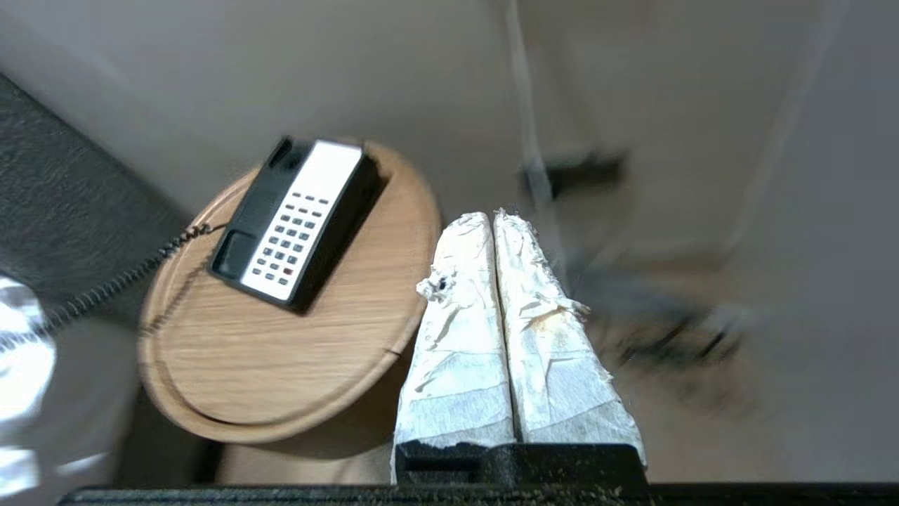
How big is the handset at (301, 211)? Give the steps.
Actual size ≈ 20.7 cm
Opposite edges: (252, 293), (342, 143)
Size in pixels = √((342 − 252)² + (293 − 143)²) = 175 px
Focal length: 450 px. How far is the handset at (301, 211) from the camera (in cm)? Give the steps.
Distance = focal length × actual size ÷ size in pixels = 450 × 20.7 ÷ 175 = 53.2 cm
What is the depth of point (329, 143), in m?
0.56
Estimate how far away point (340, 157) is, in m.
0.54
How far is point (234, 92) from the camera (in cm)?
67.7
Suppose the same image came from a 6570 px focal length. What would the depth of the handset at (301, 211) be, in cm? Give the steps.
Distance = focal length × actual size ÷ size in pixels = 6570 × 20.7 ÷ 175 = 777.1 cm
